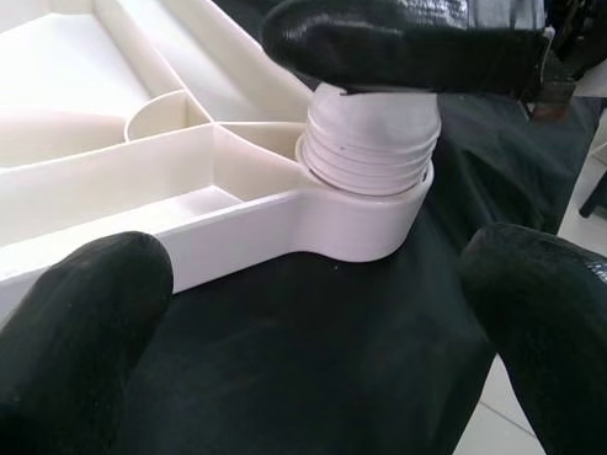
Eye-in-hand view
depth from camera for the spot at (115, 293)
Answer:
Somewhere near 7.3 centimeters.
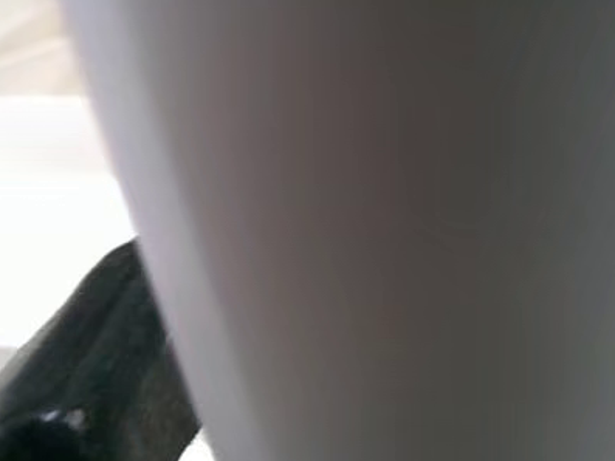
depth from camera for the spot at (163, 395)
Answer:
Somewhere near 7.1 centimeters.
